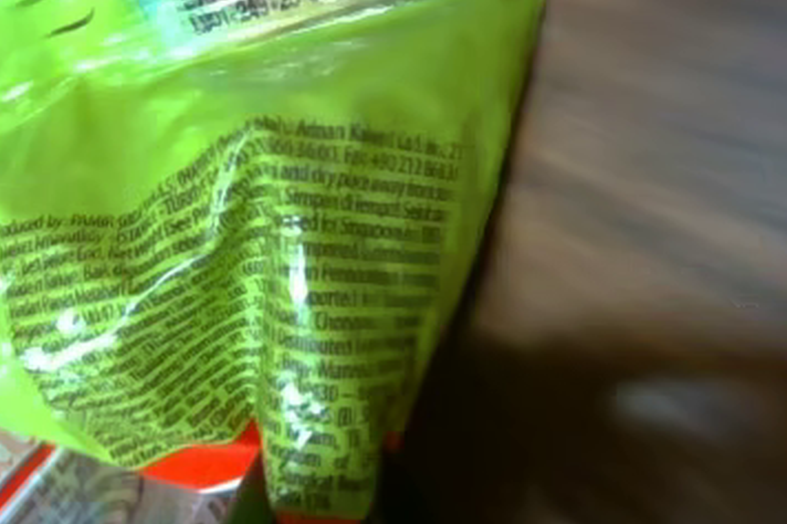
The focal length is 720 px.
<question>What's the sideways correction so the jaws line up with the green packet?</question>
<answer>The TCP must translate sideways to align with the green packet, by 34mm to the left.</answer>
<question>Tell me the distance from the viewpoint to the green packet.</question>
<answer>The camera's distance to the green packet comes out to 91mm.</answer>
